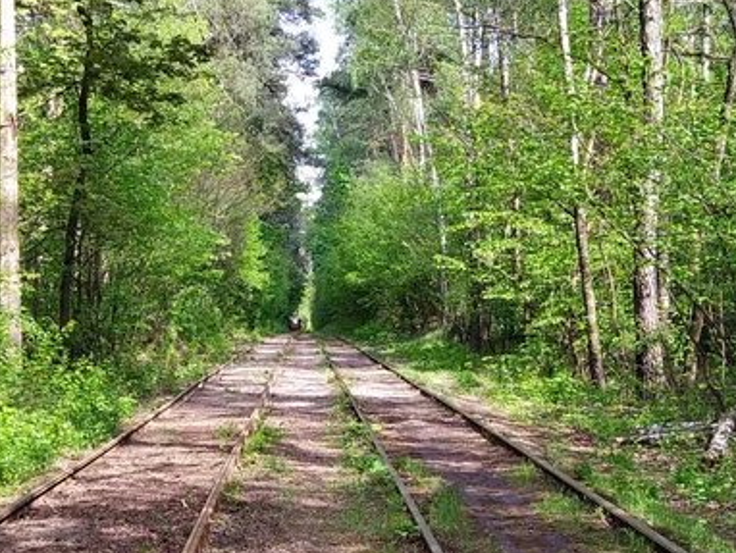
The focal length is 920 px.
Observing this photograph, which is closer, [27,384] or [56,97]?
[27,384]

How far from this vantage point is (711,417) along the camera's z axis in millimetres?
13128

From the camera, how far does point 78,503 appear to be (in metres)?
8.79

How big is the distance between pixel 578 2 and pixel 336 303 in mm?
46116

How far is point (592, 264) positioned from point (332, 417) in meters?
6.59

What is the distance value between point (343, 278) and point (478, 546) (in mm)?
44186

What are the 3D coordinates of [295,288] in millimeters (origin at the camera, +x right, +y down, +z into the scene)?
(-5973, 964, 75737)

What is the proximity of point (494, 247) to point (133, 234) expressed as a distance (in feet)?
26.3

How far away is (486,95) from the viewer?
2166 centimetres

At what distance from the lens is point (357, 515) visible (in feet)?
28.0

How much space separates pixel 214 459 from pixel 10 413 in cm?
253

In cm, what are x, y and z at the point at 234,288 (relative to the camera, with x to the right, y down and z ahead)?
(-570, 49, 3889)

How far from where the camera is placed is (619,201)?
13.4 metres

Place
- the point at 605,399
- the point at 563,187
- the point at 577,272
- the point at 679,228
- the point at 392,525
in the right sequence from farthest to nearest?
the point at 577,272, the point at 605,399, the point at 563,187, the point at 679,228, the point at 392,525

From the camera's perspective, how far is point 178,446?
1236 centimetres

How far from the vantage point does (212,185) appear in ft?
101

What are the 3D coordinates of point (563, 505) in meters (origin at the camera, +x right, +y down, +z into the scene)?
(1.87, 2.20, 8.90)

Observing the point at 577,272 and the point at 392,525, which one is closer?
the point at 392,525

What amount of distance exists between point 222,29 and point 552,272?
2006 centimetres

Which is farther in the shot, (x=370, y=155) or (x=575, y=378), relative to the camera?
(x=370, y=155)

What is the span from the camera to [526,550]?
755 centimetres

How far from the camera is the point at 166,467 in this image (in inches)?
424

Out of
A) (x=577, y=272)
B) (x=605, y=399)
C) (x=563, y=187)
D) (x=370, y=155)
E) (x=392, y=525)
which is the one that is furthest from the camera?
(x=370, y=155)
